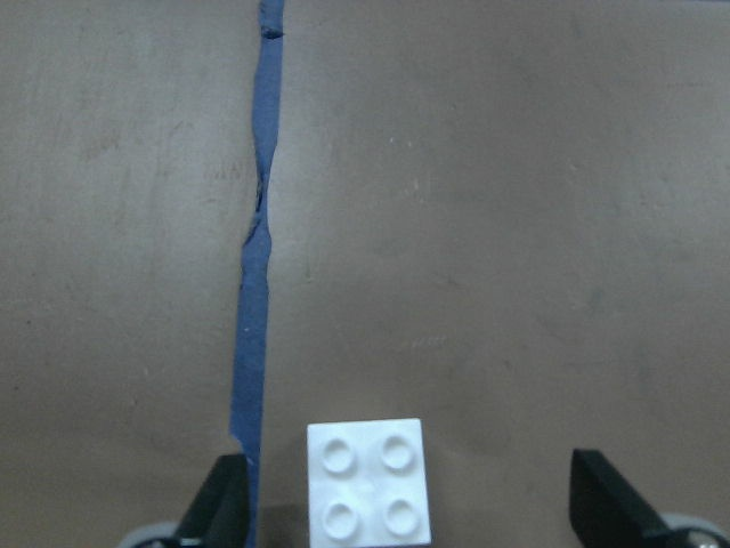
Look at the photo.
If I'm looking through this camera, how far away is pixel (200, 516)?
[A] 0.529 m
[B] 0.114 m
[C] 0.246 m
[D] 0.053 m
B
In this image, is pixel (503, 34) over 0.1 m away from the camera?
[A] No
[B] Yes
B
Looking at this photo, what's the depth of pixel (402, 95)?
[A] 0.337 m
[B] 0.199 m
B
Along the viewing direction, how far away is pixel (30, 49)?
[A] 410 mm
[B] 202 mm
B
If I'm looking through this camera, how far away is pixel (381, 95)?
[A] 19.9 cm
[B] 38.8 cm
A
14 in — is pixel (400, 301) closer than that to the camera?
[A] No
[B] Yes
B
